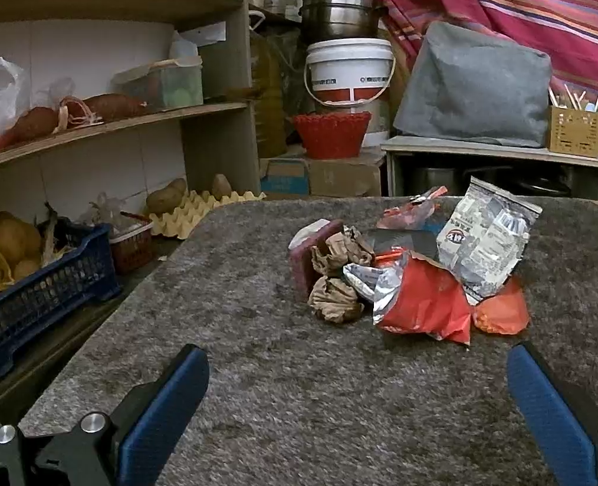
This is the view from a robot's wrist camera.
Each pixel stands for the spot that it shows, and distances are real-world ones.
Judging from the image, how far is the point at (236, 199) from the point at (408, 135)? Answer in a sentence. It comes to 59 centimeters.
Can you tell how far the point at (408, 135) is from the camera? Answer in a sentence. The depth is 112 centimeters.
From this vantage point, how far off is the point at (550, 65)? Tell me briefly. About 75 centimeters from the camera.
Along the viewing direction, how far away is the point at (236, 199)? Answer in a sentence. It's roughly 100 centimeters from the lens.
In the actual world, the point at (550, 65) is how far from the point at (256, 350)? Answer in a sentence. The distance is about 104 centimeters.
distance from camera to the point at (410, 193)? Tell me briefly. 109 centimeters.
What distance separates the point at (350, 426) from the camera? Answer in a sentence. The point at (350, 426) sits about 21 centimeters away.
